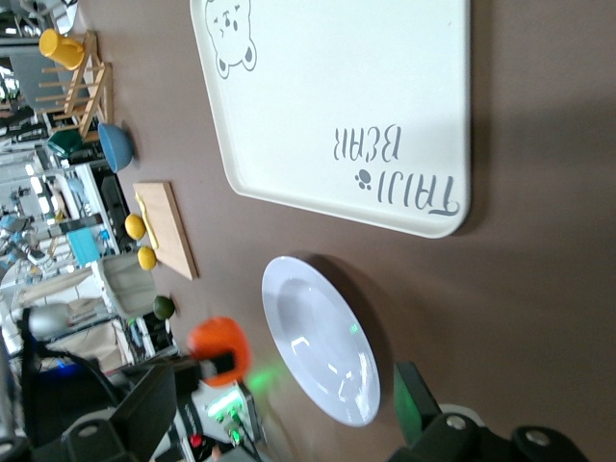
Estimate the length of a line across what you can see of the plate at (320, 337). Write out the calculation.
Physical size ≈ 21.5 cm
Edges: (275, 258), (367, 423)
Apparent size = sqrt((367 - 275)^2 + (423 - 258)^2) = 189 px
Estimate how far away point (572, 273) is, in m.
0.226
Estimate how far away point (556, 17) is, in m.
0.193
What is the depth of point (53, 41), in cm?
89.6
